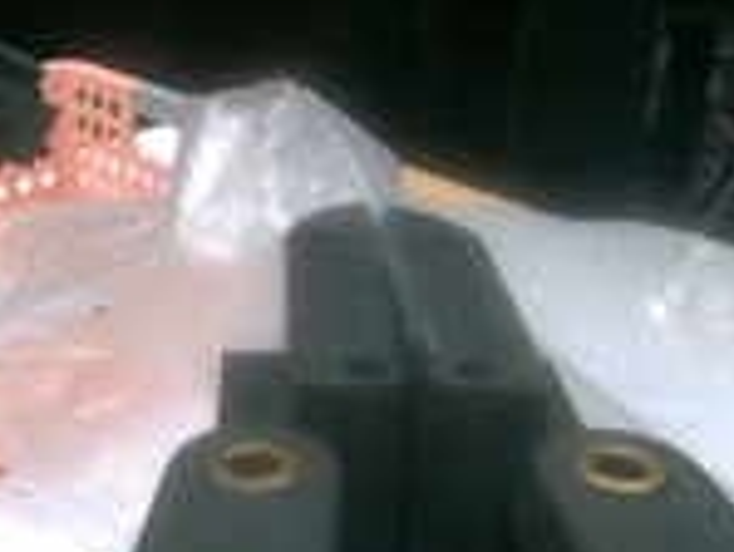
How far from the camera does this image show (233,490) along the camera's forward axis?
7.1 cm

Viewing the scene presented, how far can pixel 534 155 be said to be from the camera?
1620mm

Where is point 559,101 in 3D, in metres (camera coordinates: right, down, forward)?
(0.284, -0.262, 1.627)

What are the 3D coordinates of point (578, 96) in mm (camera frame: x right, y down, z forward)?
(319, -275, 1661)

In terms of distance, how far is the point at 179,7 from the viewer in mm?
1454

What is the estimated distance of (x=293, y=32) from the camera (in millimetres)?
1520

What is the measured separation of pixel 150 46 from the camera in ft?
4.720

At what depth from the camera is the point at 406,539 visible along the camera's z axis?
8.7 cm

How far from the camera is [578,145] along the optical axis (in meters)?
1.707

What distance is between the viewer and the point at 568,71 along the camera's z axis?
161.7 cm

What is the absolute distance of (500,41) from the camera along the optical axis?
4.959 feet
